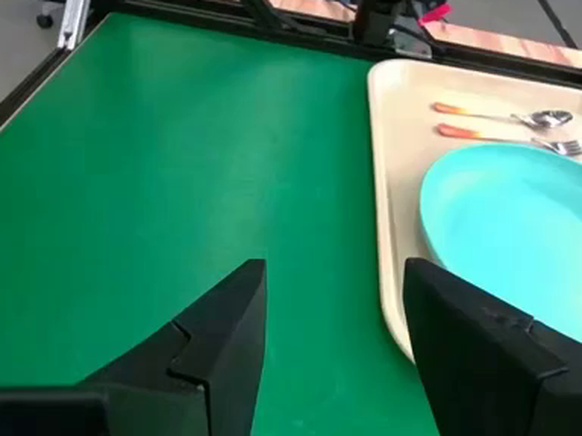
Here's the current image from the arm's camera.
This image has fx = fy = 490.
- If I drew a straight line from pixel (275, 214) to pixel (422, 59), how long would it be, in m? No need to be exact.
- They're about 0.36 metres apart.
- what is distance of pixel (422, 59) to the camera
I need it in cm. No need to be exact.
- Roughly 66 centimetres.
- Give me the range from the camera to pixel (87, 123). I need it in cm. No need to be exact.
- Approximately 49 centimetres.
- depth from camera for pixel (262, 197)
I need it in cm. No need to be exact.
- Looks like 45 centimetres.
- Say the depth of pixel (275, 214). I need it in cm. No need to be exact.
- It's roughly 44 centimetres from the lens.
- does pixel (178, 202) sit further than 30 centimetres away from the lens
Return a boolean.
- true
